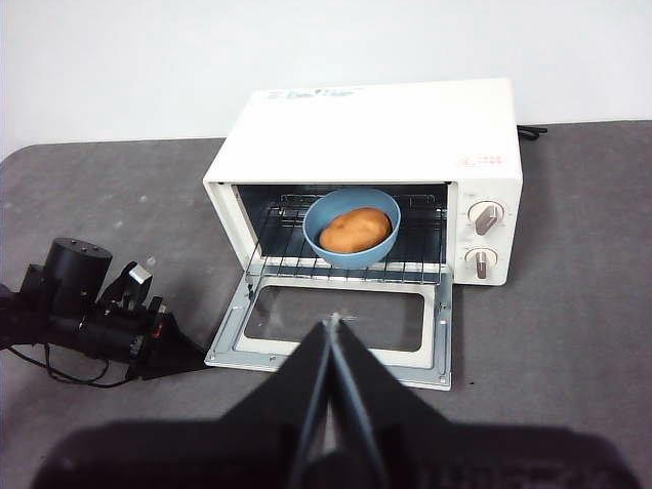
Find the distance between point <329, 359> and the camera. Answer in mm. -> Its depth is about 108 millimeters.
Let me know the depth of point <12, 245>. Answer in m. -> About 0.832 meters.
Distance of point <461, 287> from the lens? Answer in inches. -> 25.0 inches or so.
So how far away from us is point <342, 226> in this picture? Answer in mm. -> Looks like 558 millimeters.
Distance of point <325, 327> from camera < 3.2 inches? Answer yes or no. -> No.
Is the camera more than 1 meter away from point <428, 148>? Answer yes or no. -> No.
